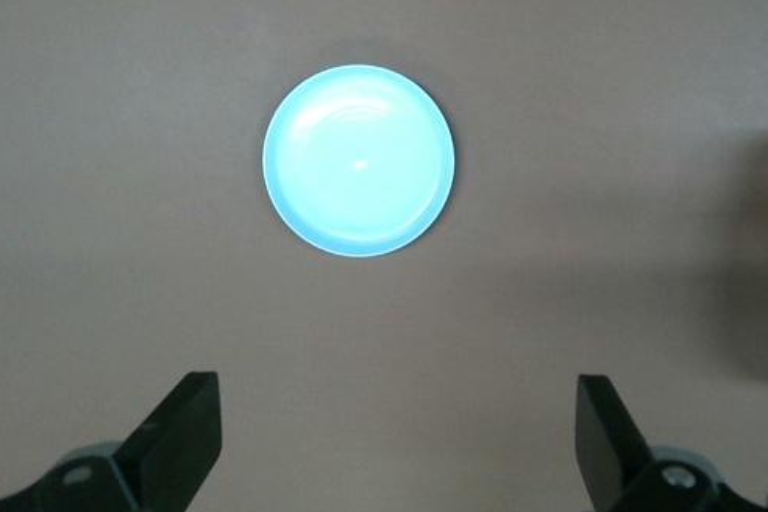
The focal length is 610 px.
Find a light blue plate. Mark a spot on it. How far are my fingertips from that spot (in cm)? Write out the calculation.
Where the fingertips would meet: at (397, 408), depth ~ 16.4 cm
Light blue plate: at (359, 150), depth ~ 59.5 cm
Forward = object depth - fingertip depth = 59.5 - 16.4 = 43.1 cm
Right of the fingertips ~ -6.4 cm
Down from the fingertips ~ -9.1 cm
Total distance = sqrt(forward**2 + right**2 + down**2) = sqrt(43.1**2 + (-6.4)**2 + (-9.1)**2) = 44.5 cm
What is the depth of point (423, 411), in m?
0.62
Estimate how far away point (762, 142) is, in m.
0.59
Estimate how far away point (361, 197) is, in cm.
59.8
